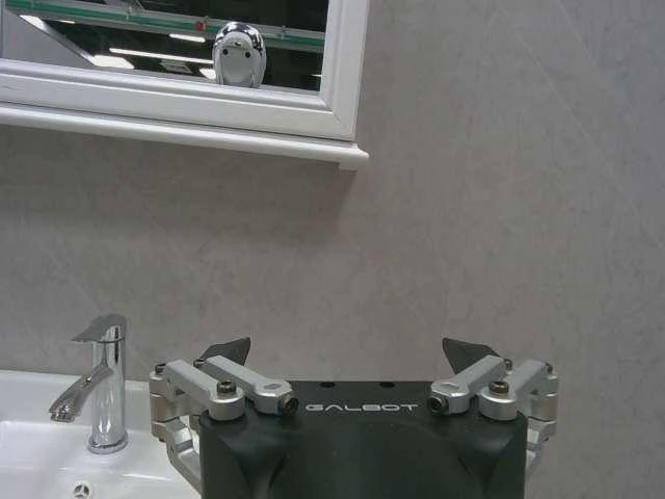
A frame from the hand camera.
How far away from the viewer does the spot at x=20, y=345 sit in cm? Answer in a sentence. The spot at x=20, y=345 is at a depth of 59.4 centimeters.
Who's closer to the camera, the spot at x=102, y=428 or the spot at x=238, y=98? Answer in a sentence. Comparing how far the spot at x=102, y=428 and the spot at x=238, y=98 are from the camera, the nearer is the spot at x=238, y=98.
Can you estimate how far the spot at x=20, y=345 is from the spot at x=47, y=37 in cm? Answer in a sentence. The 3D distance between the spot at x=47, y=37 and the spot at x=20, y=345 comes to 42.7 centimeters.
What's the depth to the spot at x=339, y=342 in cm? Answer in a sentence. In camera coordinates, the spot at x=339, y=342 has a depth of 61.2 centimeters.
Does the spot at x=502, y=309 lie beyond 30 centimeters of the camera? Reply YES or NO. YES
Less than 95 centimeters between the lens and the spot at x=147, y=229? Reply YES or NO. YES
